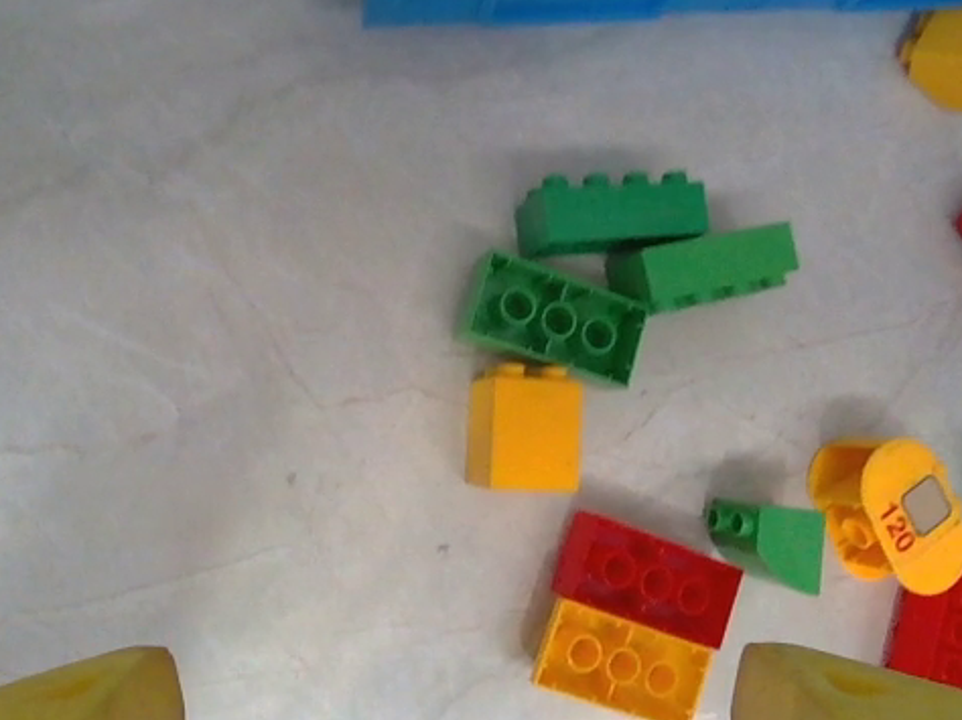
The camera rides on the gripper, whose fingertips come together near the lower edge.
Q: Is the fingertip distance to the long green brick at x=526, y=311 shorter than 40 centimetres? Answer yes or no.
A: Yes.
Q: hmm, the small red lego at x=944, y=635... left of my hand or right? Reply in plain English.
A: Aligning the TCP with the small red lego at x=944, y=635 requires a shift to the right.
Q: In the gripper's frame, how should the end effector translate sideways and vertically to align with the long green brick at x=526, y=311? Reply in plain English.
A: The sideways and vertical offset from the gripper's axis to the long green brick at x=526, y=311 is 2.7 centimetres right and 2.9 centimetres down.
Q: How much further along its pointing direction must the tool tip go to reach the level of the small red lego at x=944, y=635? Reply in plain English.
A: The approach-axis offset between the TCP and the small red lego at x=944, y=635 is 17.2 centimetres.
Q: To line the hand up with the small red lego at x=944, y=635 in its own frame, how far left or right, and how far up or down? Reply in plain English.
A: To line the gripper up with the small red lego at x=944, y=635 in its own frame, it should move 19.9 centimetres right and 15.7 centimetres down.
